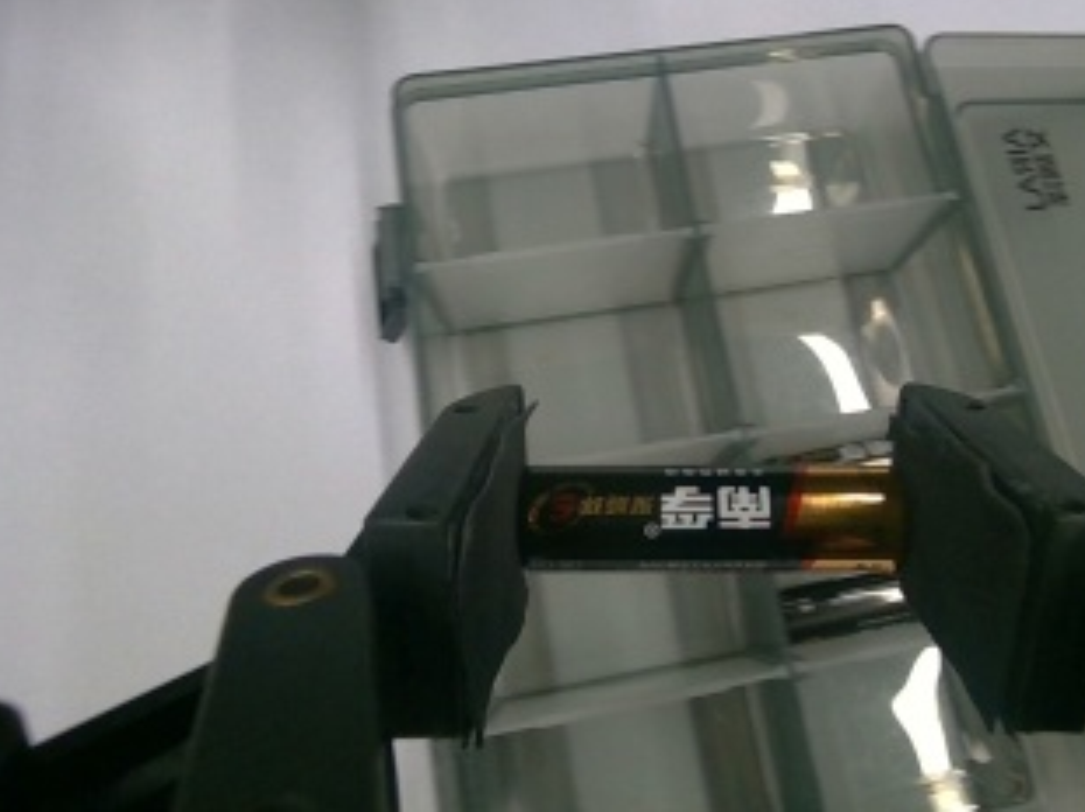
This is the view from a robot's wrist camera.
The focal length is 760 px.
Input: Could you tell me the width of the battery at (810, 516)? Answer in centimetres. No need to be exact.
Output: It's about 1 centimeter across.
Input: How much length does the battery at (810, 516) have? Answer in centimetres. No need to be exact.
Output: Approximately 4 centimeters.
